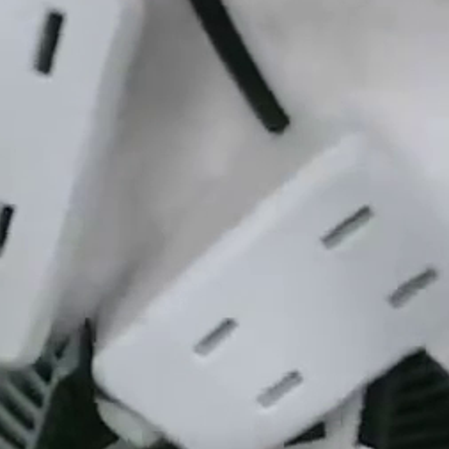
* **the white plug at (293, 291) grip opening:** 3.1 cm
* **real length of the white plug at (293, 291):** 4.7 cm
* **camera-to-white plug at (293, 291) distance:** 10.0 cm
